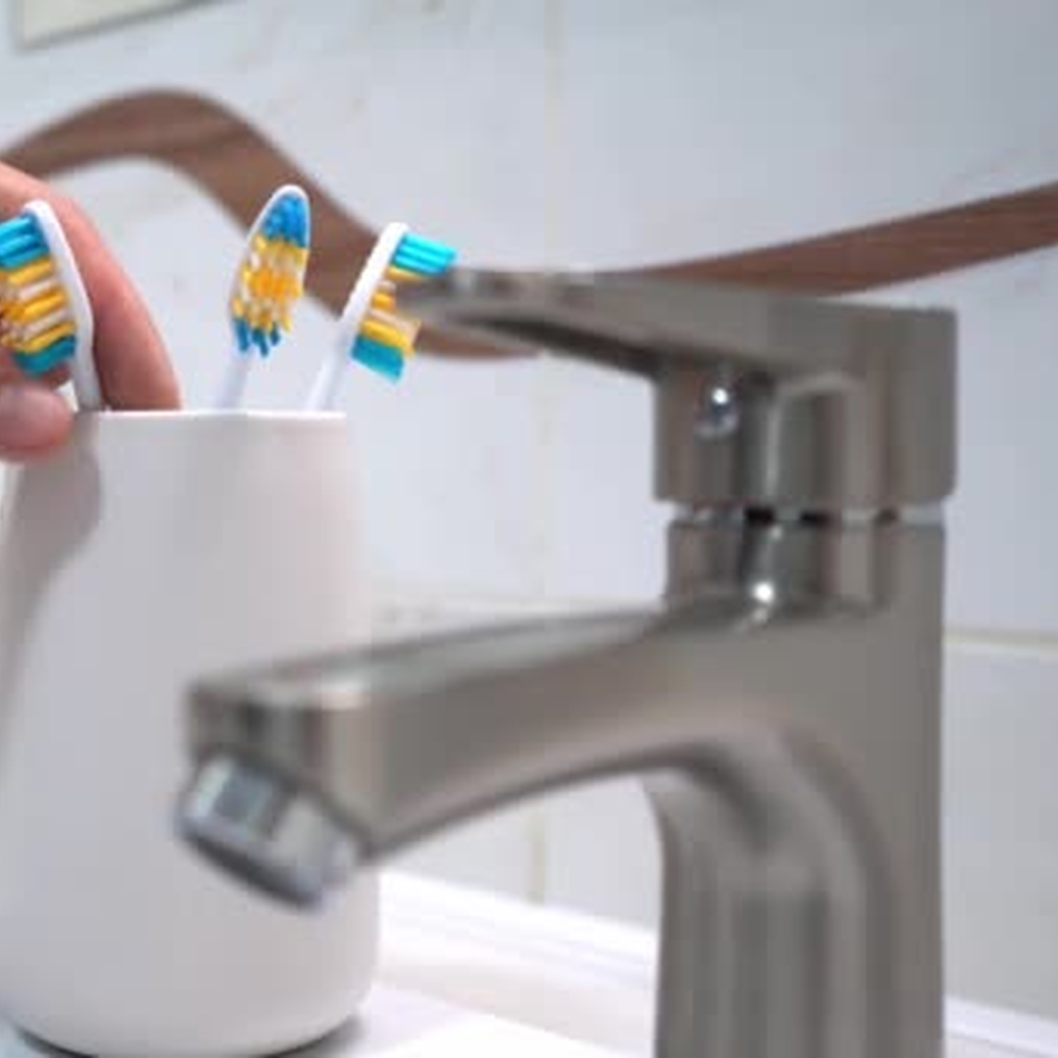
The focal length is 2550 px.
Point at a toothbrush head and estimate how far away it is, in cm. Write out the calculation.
Location: (38, 295)
Opposite edges: (10, 218), (85, 406)
Apparent size = √((85 − 10)² + (406 − 218)²) = 202 px
Actual size ≈ 3.7 cm
Depth = focal length × actual size ÷ apparent size = 2550 × 3.7 ÷ 202 = 46.7 cm
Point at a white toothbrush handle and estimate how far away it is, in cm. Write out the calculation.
Location: (75, 307)
Opposite edges: (44, 202), (97, 409)
Apparent size = √((97 − 44)² + (409 − 202)²) = 214 px
Actual size ≈ 3.9 cm
Depth = focal length × actual size ÷ apparent size = 2550 × 3.9 ÷ 214 = 46.5 cm
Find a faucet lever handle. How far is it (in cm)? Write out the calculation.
Location: (744, 382)
Opposite edges: (409, 289), (954, 443)
Apparent size = √((954 − 409)² + (443 − 289)²) = 566 px
Actual size ≈ 8.5 cm
Depth = focal length × actual size ÷ apparent size = 2550 × 8.5 ÷ 566 = 38.3 cm
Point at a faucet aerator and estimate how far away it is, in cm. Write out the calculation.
Location: (267, 833)
Opposite edges: (187, 787), (348, 880)
Apparent size = √((348 − 187)² + (880 − 787)²) = 186 px
Actual size ≈ 2.2 cm
Depth = focal length × actual size ÷ apparent size = 2550 × 2.2 ÷ 186 = 30.2 cm
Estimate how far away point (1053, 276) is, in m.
0.51
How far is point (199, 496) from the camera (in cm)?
44.5
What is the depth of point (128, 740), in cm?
44.8
